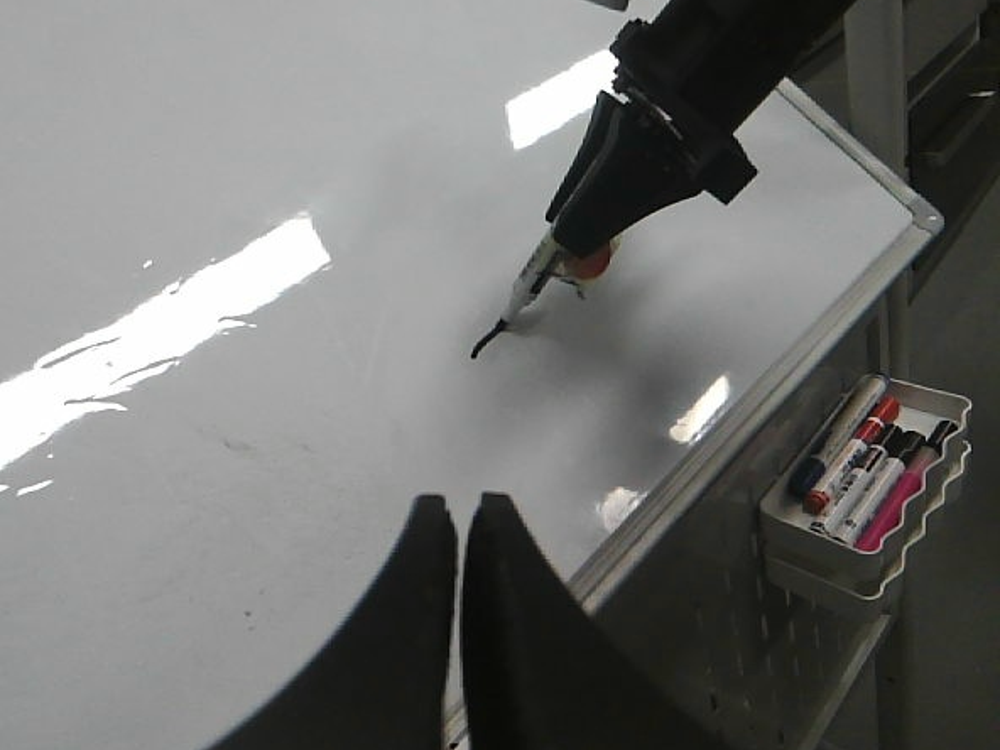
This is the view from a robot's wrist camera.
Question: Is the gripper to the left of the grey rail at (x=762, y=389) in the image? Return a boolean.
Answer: true

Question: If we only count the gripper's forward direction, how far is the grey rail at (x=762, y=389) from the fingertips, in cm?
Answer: around 34 cm

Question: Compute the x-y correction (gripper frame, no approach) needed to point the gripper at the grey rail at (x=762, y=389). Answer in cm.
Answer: 18 cm right, 14 cm down

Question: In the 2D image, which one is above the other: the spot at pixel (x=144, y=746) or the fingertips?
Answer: the fingertips

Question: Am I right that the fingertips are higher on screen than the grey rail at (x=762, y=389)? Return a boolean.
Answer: false

